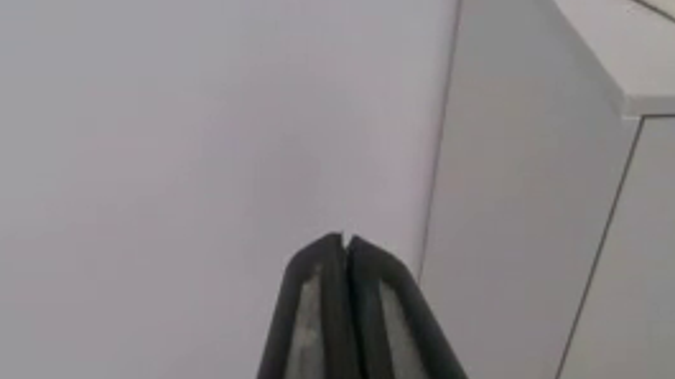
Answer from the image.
Along the viewing direction, how far away is point x=574, y=67?
(a) 0.267 metres
(b) 0.436 metres
-> (b) 0.436 metres
Along the camera's viewing axis, how much farther is point x=505, y=331 than point x=630, y=24?
(a) 0.114 metres
(b) 0.063 metres
-> (a) 0.114 metres
Find the distance between point x=85, y=250 and the camera.
(a) 1.474 metres
(b) 0.371 metres
(c) 0.186 metres
(d) 0.739 metres
-> (d) 0.739 metres
Give an estimate of the distance between point x=574, y=67 and point x=47, y=362.
(a) 0.285 metres
(b) 1.286 metres
(c) 0.606 metres
(d) 0.134 metres
-> (c) 0.606 metres
how far is point x=85, y=250 from point x=630, y=24 in real life
(a) 0.497 metres
(b) 1.711 metres
(c) 0.268 metres
(d) 0.922 metres
-> (a) 0.497 metres
